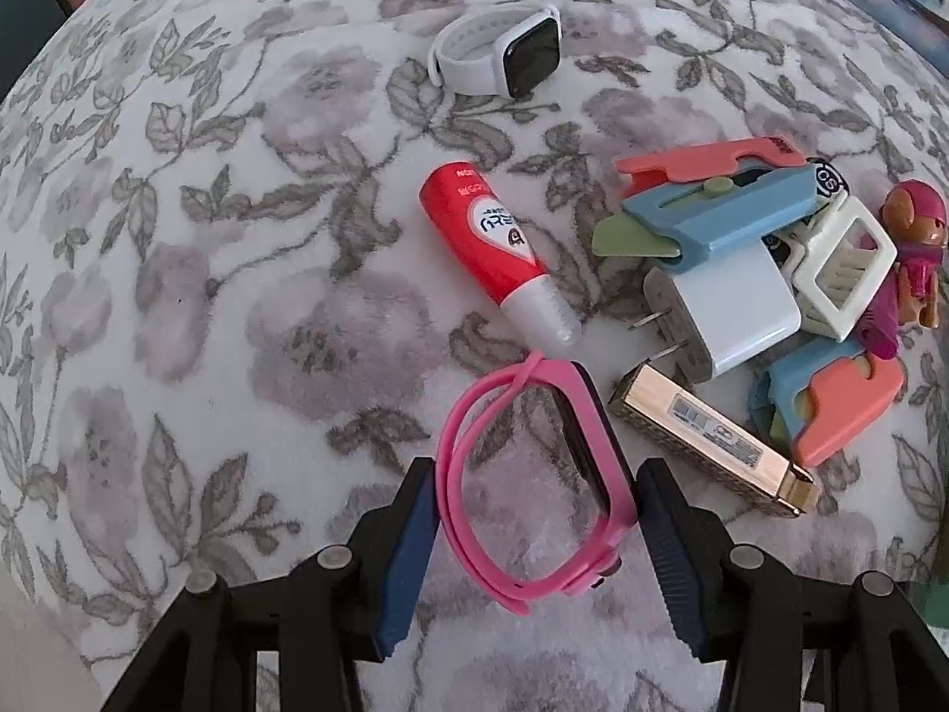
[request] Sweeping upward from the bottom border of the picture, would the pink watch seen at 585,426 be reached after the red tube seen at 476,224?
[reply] No.
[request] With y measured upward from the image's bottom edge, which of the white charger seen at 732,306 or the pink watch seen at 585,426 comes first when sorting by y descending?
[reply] The white charger.
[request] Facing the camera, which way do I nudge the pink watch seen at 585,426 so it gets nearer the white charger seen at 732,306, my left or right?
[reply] Left.
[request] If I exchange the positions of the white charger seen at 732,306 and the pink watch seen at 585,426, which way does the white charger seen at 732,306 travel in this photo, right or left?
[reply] Left.
